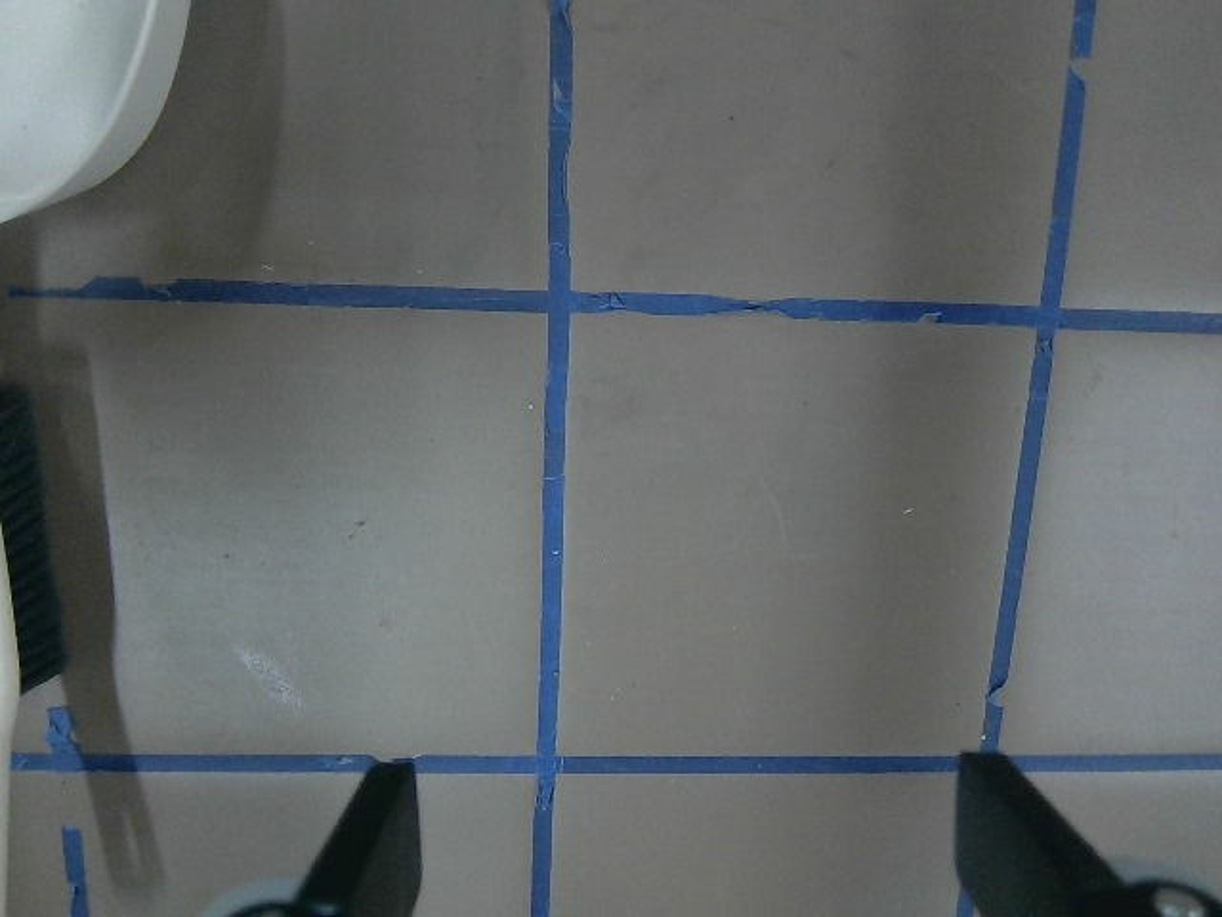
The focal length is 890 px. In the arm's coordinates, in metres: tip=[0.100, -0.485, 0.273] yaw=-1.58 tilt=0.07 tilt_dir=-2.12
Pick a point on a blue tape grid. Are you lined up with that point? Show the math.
Blue tape grid: pixel (554, 476)
Where the gripper would land: (608, 495)
Gap right in the picture ≈ -0.025 m
Gap up in the picture ≈ 0.010 m
Picture right, in the arm's axes = (cos(yaw), sin(yaw)) = (cos(-1.58), sin(-1.58)) = (-0.009, -1.000)
Picture up, in the arm's axes = (-sin(yaw), cos(yaw)) = (1.000, -0.009)
Move = gap right · picture right + gap up · picture up = -0.025 · (-0.009, -1.000) + 0.010 · (1.000, -0.009) = (0.010, 0.025) m
Goal = tip + move = (0.100, -0.485) + (0.010, 0.025) = (0.110, -0.460) m
Length of the move = √(0.010² + 0.025²) = 0.027 m
Lined up (within 0.02 m)? 0.027 ≥ 0.02, so no
